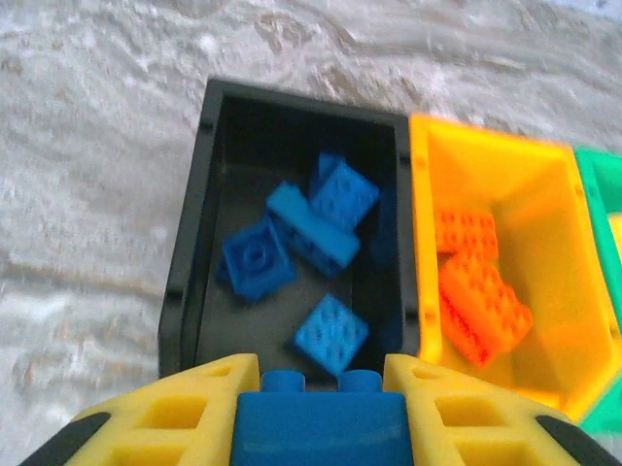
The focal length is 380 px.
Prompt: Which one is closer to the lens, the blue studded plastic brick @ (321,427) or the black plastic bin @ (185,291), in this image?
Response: the blue studded plastic brick

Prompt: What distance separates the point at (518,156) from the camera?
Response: 9.9 in

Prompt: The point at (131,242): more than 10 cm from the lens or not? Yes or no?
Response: yes

